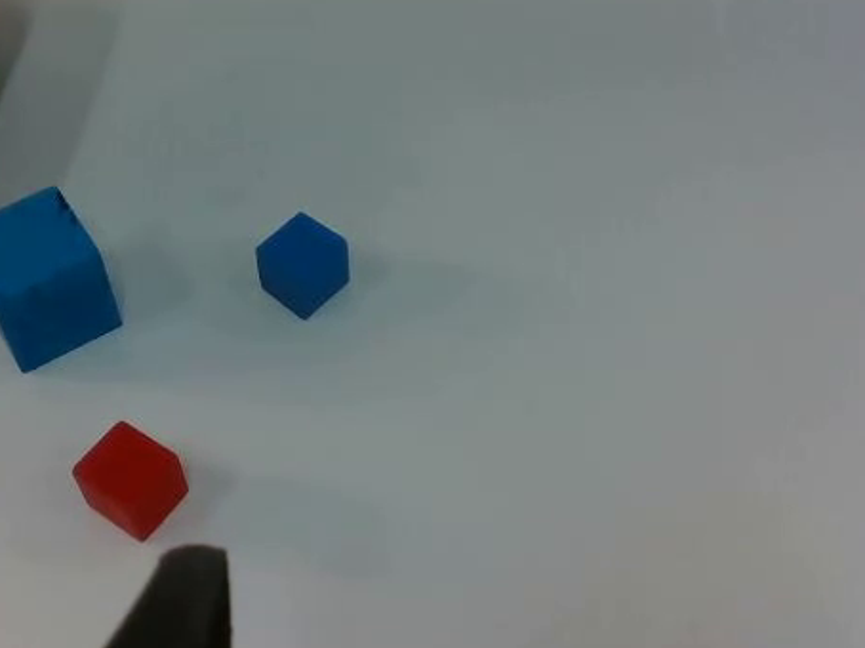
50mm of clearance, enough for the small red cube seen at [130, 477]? Yes.
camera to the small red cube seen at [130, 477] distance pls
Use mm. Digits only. 433
